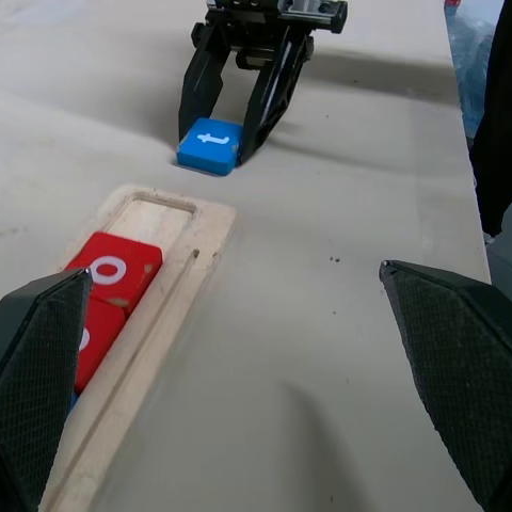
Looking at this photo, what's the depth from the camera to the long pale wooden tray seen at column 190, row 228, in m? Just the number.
0.190
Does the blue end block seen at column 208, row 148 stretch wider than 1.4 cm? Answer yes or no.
Yes.
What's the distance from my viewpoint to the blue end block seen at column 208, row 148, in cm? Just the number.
22.4
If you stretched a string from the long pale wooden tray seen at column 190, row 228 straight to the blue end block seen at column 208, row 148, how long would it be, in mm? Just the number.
57
